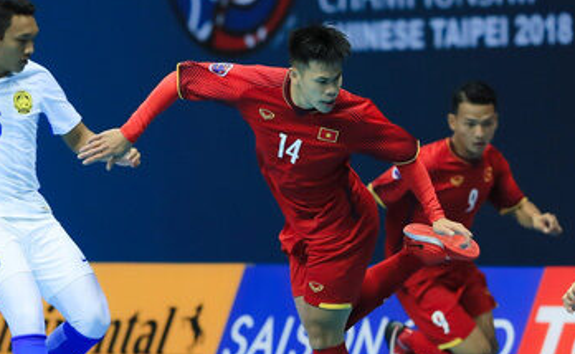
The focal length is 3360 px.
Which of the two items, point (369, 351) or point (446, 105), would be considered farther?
point (446, 105)

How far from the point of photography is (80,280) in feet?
54.3

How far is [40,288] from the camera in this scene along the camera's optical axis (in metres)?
16.8

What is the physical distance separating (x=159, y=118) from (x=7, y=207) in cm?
1655

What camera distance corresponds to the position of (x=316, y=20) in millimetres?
31386

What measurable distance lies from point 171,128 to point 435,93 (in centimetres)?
360

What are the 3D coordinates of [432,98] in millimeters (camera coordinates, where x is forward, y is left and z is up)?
(30485, -1310, 711)

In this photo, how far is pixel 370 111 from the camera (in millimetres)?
16095

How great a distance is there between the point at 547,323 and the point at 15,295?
26.6ft

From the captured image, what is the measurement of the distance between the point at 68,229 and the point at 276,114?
18.4 metres

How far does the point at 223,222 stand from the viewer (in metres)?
32.8

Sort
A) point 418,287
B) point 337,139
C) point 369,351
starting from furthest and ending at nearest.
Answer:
1. point 369,351
2. point 418,287
3. point 337,139

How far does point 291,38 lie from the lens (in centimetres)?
1577

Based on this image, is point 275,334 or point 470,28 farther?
point 470,28

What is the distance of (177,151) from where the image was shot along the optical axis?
33.1 m

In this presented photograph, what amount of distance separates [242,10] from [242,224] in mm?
2091

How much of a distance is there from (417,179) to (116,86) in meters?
17.3

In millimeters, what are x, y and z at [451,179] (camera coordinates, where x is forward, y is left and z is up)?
(20496, -1002, -15)

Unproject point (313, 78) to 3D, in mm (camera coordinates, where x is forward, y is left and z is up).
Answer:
(15511, -118, 453)

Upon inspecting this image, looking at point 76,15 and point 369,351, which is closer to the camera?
point 369,351

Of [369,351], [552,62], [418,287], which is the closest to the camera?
[418,287]

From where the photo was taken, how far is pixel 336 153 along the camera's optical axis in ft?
52.8

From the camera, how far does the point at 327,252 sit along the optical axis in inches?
644
